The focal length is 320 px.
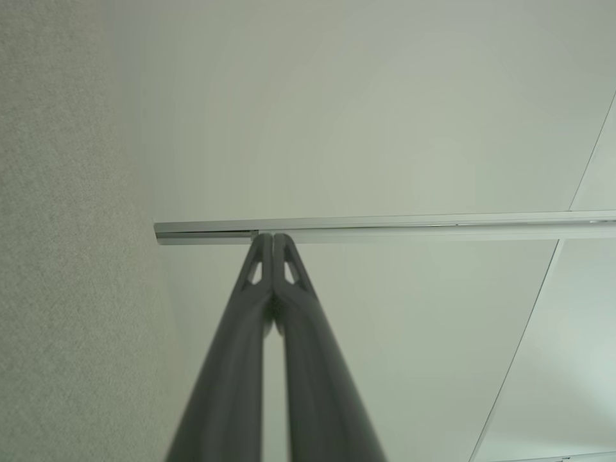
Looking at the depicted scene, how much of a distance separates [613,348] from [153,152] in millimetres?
1304

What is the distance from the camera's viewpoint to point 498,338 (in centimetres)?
92.4

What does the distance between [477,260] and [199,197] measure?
69.2 centimetres

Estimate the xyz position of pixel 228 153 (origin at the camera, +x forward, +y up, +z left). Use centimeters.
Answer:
(65.7, 16.5, 17.1)

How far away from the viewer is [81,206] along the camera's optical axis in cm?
23.7

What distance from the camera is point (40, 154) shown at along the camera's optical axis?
0.194 metres

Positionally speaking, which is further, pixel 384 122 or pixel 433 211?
pixel 433 211

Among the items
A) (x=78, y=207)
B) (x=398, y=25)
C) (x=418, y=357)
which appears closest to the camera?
(x=78, y=207)

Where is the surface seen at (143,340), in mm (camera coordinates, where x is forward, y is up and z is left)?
(341, -124, 185)

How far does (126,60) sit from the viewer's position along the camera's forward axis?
0.560 m

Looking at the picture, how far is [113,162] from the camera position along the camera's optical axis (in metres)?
0.290

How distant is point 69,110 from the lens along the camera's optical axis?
0.225 metres

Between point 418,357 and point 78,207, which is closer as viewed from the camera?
point 78,207

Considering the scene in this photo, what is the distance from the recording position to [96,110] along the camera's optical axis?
26.3cm

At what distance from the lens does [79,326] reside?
0.230 meters

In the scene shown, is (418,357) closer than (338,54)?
No

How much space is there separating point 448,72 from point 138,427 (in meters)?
0.754

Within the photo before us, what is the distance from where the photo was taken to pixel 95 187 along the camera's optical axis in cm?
25.8

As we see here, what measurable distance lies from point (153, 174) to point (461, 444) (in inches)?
51.65

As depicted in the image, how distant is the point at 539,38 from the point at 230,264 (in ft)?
2.621

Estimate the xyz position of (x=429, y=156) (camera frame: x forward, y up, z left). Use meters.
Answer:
(0.697, 0.160, -0.259)

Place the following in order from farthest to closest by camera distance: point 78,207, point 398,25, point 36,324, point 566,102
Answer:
point 566,102, point 398,25, point 78,207, point 36,324

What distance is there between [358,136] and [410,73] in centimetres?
15.2
